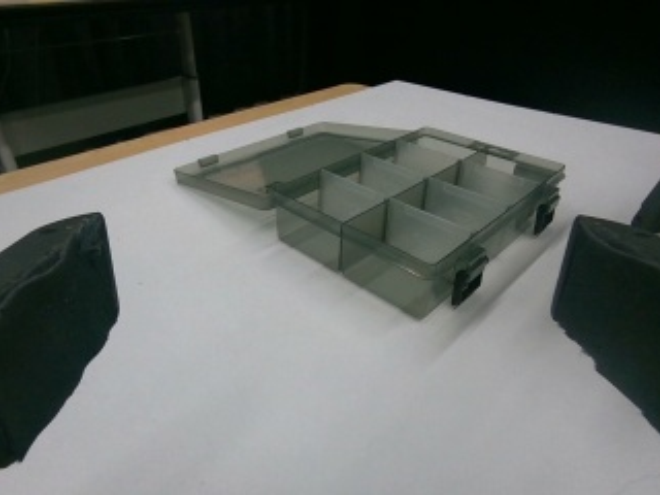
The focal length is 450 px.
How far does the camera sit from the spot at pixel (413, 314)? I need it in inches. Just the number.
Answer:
10.5
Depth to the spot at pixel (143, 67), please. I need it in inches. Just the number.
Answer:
67.8
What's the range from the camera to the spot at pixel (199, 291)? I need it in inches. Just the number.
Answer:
11.0
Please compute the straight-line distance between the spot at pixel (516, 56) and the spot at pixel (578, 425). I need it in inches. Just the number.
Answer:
41.1
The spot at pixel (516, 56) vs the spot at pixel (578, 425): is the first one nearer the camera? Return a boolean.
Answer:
False
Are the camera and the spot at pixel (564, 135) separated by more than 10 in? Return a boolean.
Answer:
True
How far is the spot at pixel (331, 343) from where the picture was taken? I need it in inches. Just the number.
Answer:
9.7
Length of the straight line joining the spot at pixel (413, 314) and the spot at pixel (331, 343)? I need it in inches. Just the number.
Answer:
2.1
